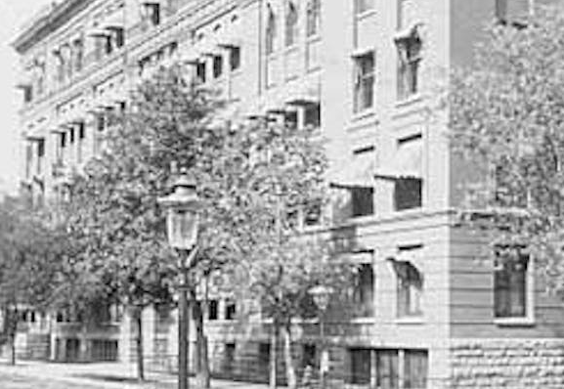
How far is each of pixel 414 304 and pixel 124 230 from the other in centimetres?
1167

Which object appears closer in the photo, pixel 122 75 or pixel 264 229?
pixel 264 229

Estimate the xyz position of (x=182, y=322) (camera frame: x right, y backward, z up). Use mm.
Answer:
(-1060, -15127, -1358)

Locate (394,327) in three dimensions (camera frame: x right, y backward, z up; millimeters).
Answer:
(3485, -43427, -4122)

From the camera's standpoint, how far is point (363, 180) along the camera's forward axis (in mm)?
45314

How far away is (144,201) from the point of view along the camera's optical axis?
161 feet

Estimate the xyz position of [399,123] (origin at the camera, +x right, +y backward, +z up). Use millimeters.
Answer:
(3723, -44212, 2247)

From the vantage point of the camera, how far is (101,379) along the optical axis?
56323 millimetres

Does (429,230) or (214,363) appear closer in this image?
(429,230)

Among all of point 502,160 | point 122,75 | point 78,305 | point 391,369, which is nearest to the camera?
point 502,160

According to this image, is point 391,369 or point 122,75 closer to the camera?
point 391,369

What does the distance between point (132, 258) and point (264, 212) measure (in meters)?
6.54

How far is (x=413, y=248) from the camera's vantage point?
4276 cm

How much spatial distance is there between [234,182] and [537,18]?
41.5 ft

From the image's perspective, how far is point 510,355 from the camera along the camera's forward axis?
41527 mm

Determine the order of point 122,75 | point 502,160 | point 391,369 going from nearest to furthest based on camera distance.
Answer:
point 502,160 → point 391,369 → point 122,75

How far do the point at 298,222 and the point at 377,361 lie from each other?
638 centimetres

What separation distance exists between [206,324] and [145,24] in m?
18.8

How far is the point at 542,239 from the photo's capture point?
3687cm

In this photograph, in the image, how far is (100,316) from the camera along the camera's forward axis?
7639 cm

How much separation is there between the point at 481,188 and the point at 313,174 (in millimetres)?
8488

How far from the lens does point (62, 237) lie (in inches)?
2362

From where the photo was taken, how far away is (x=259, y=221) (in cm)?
4344
